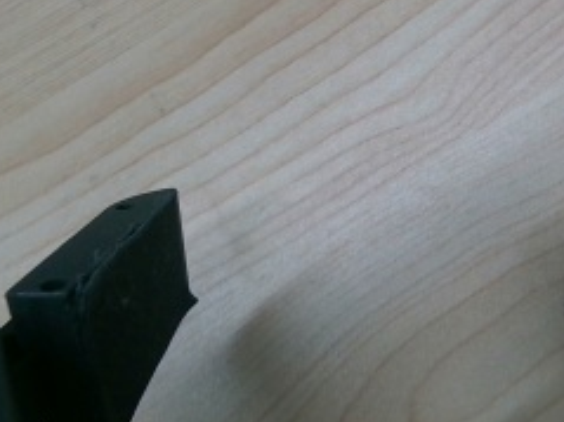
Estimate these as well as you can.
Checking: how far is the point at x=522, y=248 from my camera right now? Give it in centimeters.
10.0
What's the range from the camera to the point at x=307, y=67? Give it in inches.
5.3
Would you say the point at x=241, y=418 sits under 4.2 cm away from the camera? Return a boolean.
false
